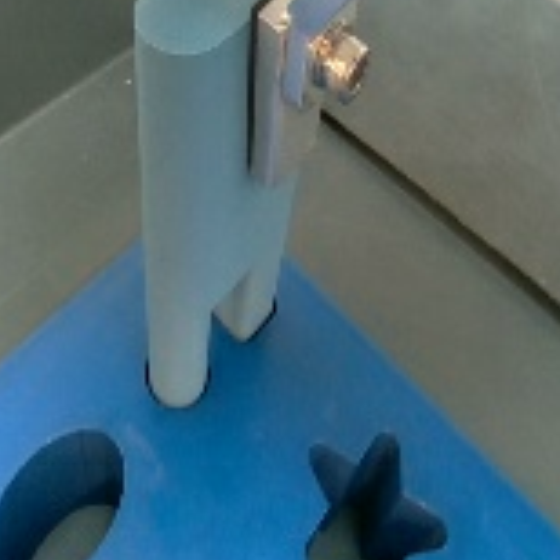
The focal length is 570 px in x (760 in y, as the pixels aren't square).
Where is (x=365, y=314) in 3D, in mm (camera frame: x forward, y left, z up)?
(288, -41, -12)

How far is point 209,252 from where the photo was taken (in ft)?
0.50

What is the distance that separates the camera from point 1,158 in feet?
0.97

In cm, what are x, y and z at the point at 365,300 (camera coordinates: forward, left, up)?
(29.3, -4.2, -0.7)

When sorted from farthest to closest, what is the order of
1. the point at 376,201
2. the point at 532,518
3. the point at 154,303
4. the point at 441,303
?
the point at 376,201 > the point at 441,303 > the point at 532,518 > the point at 154,303

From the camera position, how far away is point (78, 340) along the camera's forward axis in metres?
0.20

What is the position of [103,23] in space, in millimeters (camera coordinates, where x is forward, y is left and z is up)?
(332, 108, 118)

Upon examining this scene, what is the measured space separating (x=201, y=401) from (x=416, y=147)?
186 millimetres

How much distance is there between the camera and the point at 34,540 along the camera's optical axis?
19.9cm

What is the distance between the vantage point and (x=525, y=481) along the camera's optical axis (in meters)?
0.26

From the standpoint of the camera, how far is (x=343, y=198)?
0.32 m

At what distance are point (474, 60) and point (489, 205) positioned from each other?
0.06 metres

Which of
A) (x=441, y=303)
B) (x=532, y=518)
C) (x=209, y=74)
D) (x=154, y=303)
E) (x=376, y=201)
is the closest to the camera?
(x=209, y=74)

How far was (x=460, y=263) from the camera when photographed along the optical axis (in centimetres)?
31.5

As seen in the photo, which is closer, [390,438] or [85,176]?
[390,438]

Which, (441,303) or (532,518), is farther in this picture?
(441,303)

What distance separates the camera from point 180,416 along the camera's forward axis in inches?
7.65

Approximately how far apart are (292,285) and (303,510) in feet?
0.23

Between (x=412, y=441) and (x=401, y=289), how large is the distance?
0.346ft

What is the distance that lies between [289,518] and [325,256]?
5.43 inches

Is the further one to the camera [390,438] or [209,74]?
[390,438]

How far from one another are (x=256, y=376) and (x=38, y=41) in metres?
0.20

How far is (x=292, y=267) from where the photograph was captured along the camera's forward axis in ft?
0.77
